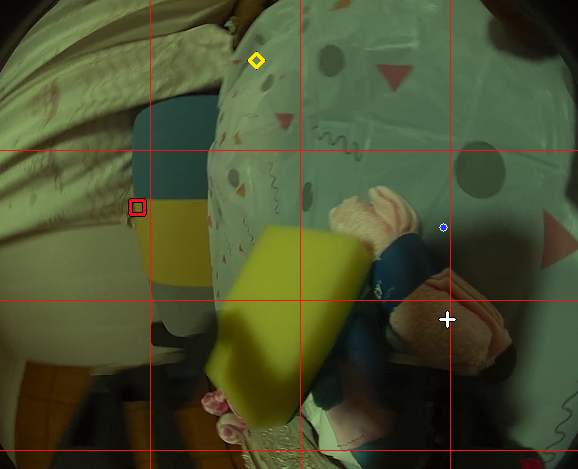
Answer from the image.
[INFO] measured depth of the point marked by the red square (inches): 29.1
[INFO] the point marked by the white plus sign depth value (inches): 2.8
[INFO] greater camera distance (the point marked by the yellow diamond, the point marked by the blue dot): point marked by the yellow diamond
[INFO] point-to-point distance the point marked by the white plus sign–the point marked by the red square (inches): 37.6
